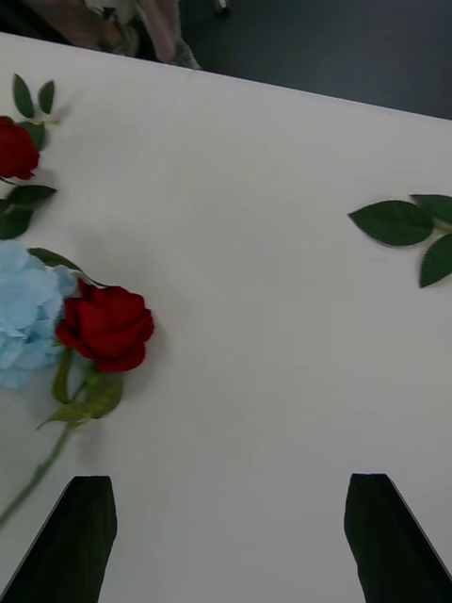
From the lens, the spot at (326, 124) is about 16 inches away.
Relative to the spot at (197, 535), the spot at (262, 203) is further back by 3 inches.
Of the spot at (46, 129) and the spot at (411, 398), the one in front from the camera's view is the spot at (411, 398).
A straight line from the spot at (40, 262) to the spot at (262, 203) would be 9 inches long.
A straight line from the spot at (411, 398) to the spot at (314, 217) would be 8 inches long.
